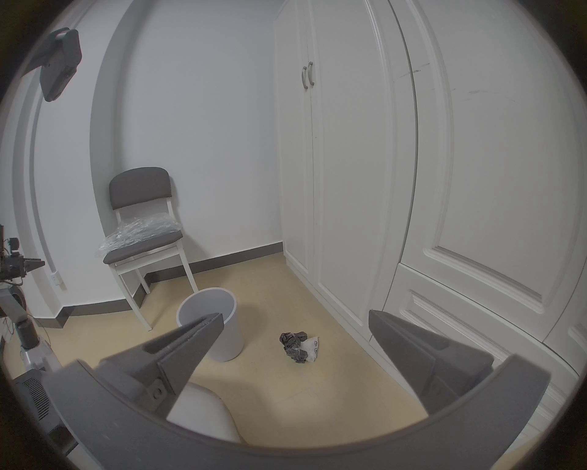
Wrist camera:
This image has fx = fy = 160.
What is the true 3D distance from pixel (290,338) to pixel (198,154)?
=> Around 112.3 centimetres.
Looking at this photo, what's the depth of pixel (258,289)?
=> Around 94.5 centimetres.
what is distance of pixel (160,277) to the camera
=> Around 96.1 centimetres.
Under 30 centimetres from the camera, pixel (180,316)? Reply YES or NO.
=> NO.
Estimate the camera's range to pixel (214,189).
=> Around 98.4 centimetres.
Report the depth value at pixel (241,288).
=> Around 95.1 centimetres.
